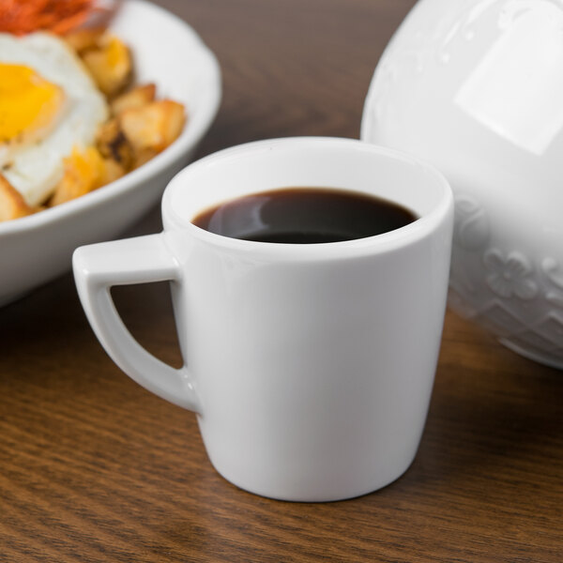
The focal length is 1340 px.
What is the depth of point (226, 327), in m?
0.364
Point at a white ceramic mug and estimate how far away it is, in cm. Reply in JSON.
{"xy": [291, 321], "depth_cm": 35.6}
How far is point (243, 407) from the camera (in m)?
0.377
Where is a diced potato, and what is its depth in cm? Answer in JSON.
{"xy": [153, 125], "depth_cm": 50.8}
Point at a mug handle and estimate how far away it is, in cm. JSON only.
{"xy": [108, 319], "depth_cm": 37.8}
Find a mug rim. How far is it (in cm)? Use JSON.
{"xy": [313, 249], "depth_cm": 34.5}
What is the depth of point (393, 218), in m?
0.390
